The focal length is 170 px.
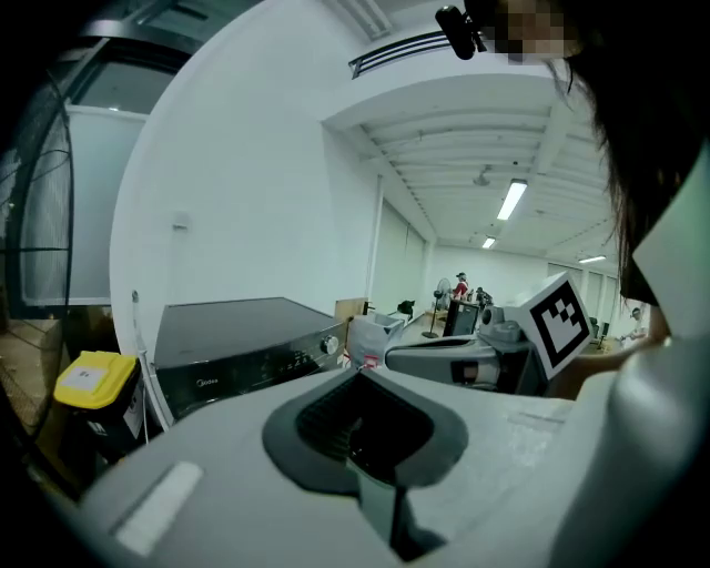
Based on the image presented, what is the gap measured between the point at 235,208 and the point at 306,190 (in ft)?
1.91

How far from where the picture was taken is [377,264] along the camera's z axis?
2661 millimetres

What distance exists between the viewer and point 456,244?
15.864ft

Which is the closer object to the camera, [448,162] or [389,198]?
[448,162]

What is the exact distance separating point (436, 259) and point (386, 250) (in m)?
3.14

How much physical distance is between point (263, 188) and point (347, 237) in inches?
37.86

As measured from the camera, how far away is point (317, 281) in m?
1.48

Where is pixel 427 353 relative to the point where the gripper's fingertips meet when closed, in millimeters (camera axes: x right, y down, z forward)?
(57, 7, 31)

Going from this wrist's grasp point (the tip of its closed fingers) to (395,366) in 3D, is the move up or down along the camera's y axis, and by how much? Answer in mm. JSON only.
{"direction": "down", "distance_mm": 24}

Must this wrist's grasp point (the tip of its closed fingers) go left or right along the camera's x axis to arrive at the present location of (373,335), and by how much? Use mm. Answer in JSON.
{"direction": "right", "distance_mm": 164}

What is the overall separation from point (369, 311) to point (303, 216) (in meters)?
1.40

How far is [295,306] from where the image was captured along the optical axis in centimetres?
76.2

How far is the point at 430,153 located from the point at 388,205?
115.2cm

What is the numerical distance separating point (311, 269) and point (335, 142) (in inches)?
49.05

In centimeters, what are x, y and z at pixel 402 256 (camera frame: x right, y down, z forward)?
(97.9, -66.6, 351.7)

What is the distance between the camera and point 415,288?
4.80m

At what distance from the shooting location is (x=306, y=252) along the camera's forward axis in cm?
132.4

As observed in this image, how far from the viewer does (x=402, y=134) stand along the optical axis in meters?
1.41

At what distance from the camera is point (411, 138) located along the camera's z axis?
142.6 cm

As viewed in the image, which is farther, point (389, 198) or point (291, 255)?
point (389, 198)

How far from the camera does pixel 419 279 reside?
5035 millimetres

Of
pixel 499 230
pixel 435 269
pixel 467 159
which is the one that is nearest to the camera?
pixel 467 159

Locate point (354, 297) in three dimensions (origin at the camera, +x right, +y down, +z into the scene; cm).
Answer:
(-2.9, 12.6, 201.0)

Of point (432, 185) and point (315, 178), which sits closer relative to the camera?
point (315, 178)

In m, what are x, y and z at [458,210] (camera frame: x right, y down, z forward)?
(2.114, -1.610, 2.985)

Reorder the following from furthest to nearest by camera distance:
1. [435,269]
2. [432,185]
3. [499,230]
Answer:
[435,269]
[499,230]
[432,185]

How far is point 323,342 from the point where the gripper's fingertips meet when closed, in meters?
0.47
